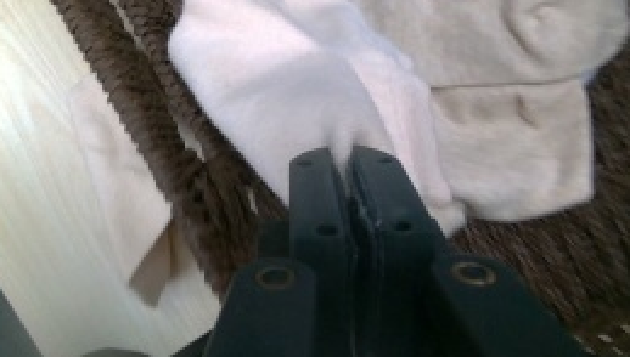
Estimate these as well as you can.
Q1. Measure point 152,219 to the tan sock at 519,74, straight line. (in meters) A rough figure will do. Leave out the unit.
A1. 0.16

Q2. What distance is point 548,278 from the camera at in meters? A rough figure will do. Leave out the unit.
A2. 0.26

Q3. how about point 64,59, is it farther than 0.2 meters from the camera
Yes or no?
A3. Yes.

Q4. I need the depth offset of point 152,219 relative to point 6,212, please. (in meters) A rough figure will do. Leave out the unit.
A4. -0.05

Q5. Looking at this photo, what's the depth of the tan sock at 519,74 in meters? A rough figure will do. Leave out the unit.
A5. 0.21

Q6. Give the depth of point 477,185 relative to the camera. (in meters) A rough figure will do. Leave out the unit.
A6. 0.21

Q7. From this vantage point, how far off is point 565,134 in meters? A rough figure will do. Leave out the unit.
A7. 0.22

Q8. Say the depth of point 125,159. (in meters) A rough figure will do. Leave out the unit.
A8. 0.23

